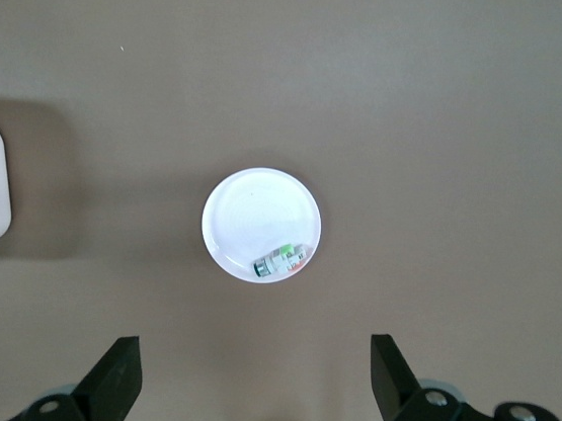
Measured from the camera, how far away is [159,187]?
0.614 metres

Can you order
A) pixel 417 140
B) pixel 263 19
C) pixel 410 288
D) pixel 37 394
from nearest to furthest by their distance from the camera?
pixel 263 19
pixel 417 140
pixel 410 288
pixel 37 394

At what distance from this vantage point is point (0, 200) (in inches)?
22.91

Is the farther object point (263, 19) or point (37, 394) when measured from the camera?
point (37, 394)

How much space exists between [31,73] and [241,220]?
0.383 m

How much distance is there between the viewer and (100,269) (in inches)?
25.52

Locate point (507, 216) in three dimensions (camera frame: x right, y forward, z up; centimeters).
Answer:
(35.8, 61.4, -0.9)

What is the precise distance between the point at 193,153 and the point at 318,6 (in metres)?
0.281

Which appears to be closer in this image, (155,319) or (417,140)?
(417,140)

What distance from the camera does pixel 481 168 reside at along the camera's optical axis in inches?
23.53

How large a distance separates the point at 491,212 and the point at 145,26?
1.953 ft

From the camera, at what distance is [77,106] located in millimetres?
586

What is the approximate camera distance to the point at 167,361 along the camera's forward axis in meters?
0.687

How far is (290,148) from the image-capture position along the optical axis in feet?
1.955

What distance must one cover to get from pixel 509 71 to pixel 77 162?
66.6 centimetres

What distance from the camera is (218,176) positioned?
1.996ft

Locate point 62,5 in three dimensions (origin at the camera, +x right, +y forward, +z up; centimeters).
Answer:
(-31.5, 55.2, 29.6)

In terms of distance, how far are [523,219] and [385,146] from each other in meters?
0.252

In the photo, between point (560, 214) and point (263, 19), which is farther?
point (560, 214)

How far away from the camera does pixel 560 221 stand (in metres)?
0.615

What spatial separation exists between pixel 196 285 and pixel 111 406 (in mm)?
536

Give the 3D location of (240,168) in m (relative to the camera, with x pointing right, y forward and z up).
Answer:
(-0.063, 0.605, 0.065)

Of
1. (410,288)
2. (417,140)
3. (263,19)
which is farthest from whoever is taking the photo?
(410,288)
